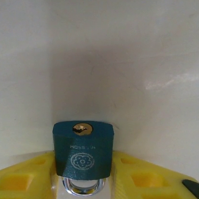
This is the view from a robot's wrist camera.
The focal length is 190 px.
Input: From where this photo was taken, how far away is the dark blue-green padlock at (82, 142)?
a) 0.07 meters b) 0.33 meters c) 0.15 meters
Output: a
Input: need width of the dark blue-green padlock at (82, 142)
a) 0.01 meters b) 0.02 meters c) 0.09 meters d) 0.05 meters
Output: b
